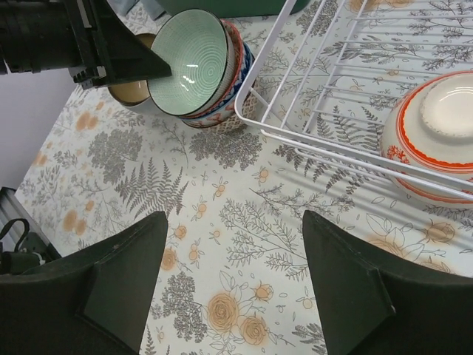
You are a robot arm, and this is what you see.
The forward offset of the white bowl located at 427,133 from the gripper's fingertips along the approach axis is 0.077 m.
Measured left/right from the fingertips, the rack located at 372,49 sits 0.155 m to the right.
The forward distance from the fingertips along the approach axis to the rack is 0.246 m.
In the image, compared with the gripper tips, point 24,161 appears higher.
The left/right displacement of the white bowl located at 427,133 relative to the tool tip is 0.137 m to the right.
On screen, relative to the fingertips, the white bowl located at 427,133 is higher.
